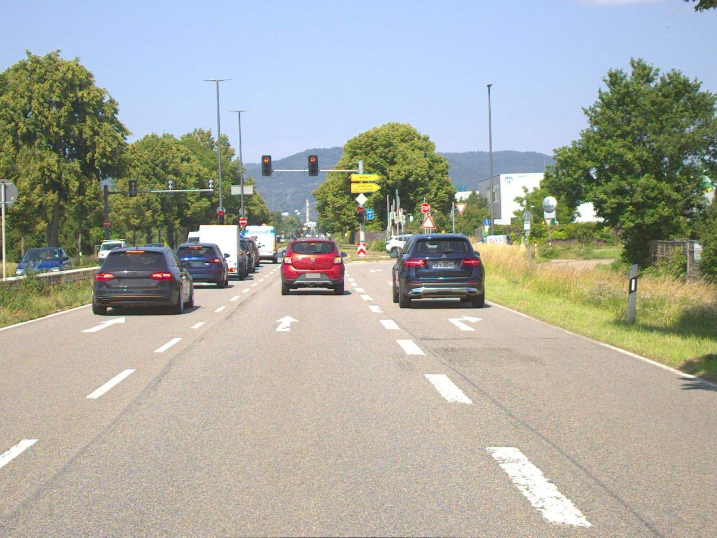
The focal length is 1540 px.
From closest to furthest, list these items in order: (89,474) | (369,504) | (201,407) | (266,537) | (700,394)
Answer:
1. (266,537)
2. (369,504)
3. (89,474)
4. (201,407)
5. (700,394)

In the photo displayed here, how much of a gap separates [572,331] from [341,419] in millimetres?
12676

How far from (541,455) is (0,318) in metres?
17.2

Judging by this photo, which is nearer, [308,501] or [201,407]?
[308,501]

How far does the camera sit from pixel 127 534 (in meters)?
7.90

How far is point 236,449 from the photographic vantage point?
430 inches

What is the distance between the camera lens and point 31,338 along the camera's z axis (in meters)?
23.4

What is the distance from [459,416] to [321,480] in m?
3.68

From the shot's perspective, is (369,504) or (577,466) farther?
(577,466)

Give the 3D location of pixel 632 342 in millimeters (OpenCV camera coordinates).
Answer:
(3835, 1021, 21543)

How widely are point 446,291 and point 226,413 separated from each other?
63.4 feet

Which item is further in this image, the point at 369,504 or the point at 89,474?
the point at 89,474

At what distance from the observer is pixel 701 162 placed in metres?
66.5

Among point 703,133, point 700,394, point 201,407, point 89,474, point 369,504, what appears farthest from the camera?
point 703,133

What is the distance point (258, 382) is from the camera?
16.2 metres

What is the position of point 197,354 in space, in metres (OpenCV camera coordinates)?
(-2.05, 1.09, 19.61)

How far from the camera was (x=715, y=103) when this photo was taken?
66.8 meters

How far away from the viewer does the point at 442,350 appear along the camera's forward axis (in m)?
20.8

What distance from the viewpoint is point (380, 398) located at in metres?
14.5

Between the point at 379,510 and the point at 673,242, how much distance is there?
57187 mm

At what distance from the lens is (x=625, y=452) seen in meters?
11.0

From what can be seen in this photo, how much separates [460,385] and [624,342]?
6.74 m

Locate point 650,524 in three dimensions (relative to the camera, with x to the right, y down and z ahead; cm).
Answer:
(158, 137, 831)
